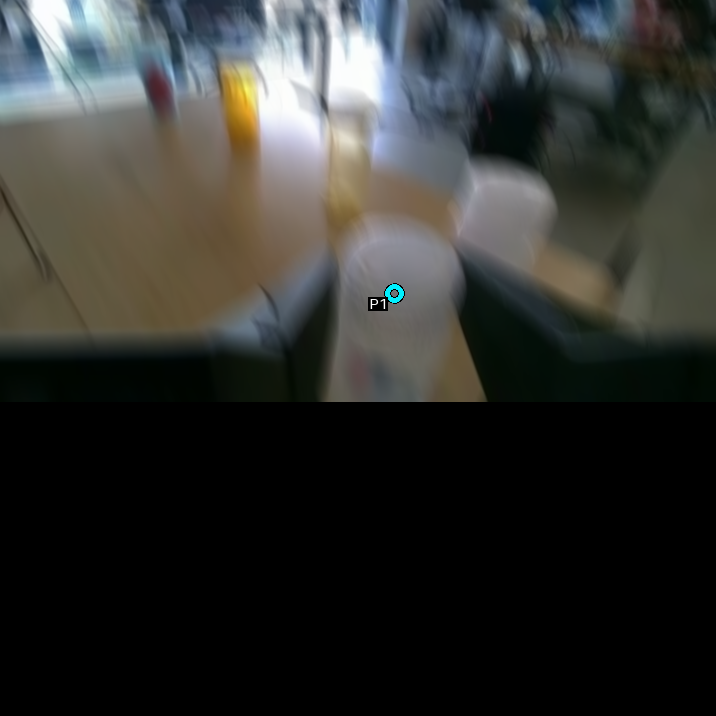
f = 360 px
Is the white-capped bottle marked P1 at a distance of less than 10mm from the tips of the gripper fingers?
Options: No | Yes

No

